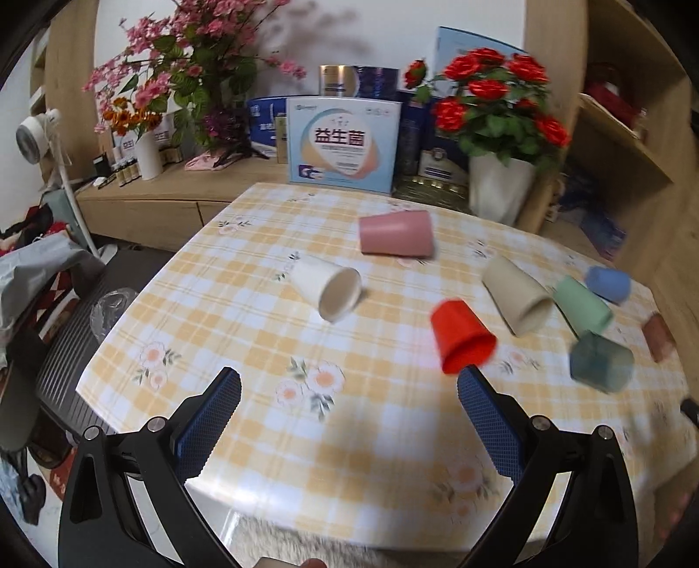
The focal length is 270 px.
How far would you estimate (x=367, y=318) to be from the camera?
0.323 meters

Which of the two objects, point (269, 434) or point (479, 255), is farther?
point (479, 255)

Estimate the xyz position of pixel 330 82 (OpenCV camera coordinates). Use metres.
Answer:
(-0.047, -0.554, 0.561)

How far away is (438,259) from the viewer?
0.418 metres

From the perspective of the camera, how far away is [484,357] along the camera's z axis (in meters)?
0.264

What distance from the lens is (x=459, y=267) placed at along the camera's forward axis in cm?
40.6

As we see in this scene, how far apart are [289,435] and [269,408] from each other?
0.034 m

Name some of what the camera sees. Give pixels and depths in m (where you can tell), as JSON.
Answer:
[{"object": "red cup", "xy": [461, 334], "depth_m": 0.239}, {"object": "white cup", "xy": [325, 286], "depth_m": 0.275}, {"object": "pink cup", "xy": [396, 233], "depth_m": 0.374}, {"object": "white vase", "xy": [500, 195], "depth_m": 0.500}, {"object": "blue cup", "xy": [607, 284]}, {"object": "green cup", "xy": [583, 305]}]

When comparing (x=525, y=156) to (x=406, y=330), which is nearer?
(x=406, y=330)

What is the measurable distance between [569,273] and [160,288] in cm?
76.0

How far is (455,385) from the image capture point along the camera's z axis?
26.1 cm

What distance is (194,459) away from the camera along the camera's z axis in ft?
0.212

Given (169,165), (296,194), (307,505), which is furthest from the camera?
(169,165)

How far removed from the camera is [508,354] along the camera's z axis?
0.289 meters

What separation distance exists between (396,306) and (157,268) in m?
0.629

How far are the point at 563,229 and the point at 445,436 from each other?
792mm

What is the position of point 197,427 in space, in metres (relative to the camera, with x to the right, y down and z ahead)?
(-0.050, 0.046, 0.071)

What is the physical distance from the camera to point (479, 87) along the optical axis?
0.313 meters
